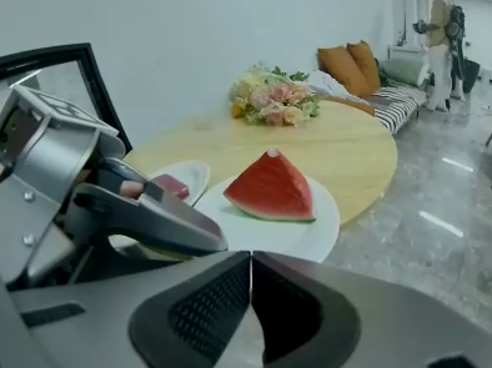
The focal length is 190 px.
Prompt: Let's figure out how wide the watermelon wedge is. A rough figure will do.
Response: 6 centimeters.

